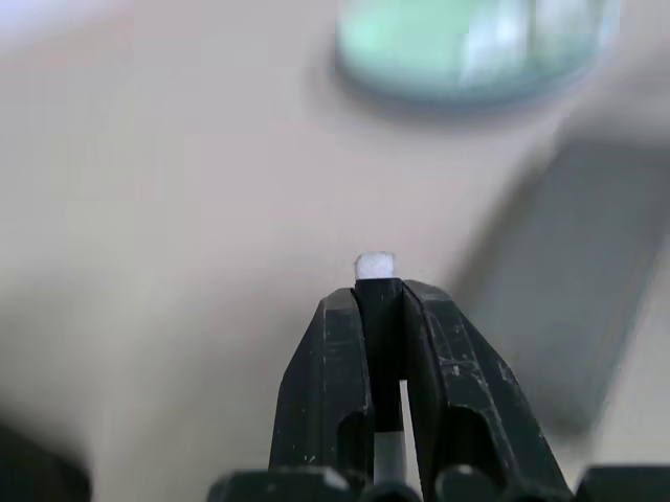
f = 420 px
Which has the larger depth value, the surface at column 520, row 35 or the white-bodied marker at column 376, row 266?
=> The surface at column 520, row 35.
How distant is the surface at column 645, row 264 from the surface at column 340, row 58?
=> 0.249 meters.
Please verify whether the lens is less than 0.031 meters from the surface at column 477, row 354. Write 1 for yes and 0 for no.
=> 0
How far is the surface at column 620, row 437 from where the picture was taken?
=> 0.144 meters.
